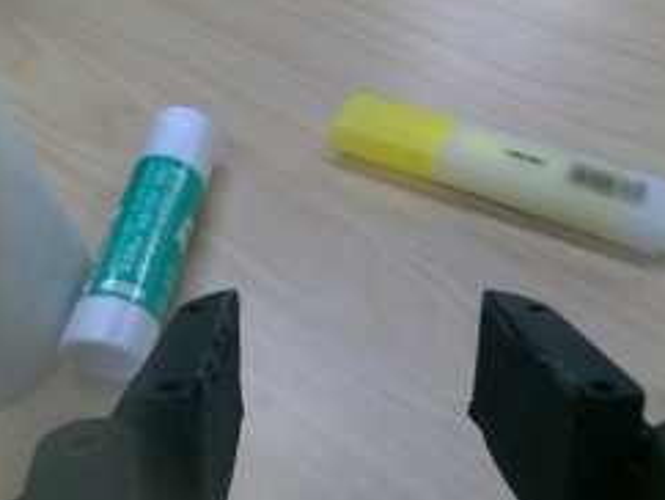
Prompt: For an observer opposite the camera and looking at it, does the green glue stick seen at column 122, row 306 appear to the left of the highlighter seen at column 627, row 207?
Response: No

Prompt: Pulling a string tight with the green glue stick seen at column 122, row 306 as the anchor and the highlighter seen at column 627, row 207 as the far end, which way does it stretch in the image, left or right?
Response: Right

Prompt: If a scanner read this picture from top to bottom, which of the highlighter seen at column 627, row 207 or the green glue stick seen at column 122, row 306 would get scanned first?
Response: The highlighter

